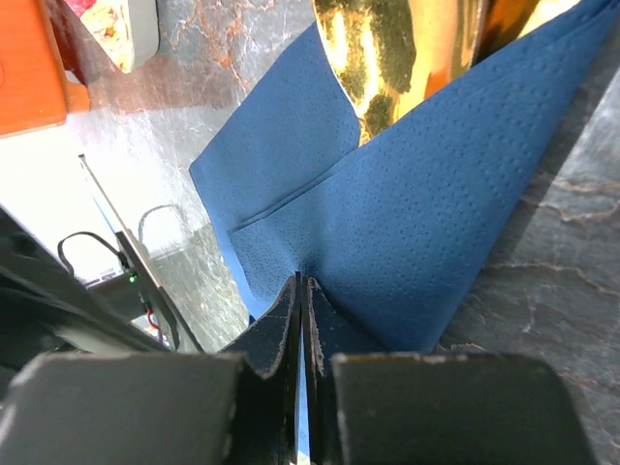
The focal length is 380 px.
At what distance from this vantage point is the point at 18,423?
0.099 ft

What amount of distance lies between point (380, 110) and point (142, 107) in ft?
0.702

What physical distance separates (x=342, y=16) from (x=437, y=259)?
6.1 cm

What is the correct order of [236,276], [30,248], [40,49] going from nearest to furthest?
[30,248], [236,276], [40,49]

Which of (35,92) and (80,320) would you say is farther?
(35,92)

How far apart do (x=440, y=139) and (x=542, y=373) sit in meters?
0.056

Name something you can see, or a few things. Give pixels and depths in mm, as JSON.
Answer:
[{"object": "napkin", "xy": [407, 213], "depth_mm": 92}, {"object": "gold cutlery", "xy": [393, 58], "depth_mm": 82}]

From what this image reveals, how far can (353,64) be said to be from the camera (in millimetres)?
91

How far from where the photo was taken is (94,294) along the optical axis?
0.149 m

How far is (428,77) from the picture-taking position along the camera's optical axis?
0.078 metres

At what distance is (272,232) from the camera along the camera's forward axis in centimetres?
15.3

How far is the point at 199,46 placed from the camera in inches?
6.26

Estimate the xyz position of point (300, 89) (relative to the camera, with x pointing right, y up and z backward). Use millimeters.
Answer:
(-2, 43, -114)

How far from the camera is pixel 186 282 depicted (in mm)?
334

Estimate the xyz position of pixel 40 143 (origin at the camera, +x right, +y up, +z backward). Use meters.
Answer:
(-0.444, 0.149, -0.622)

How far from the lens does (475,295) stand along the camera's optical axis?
0.092 m

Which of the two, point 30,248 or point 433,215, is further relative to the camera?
point 30,248

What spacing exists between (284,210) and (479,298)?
7.6 cm
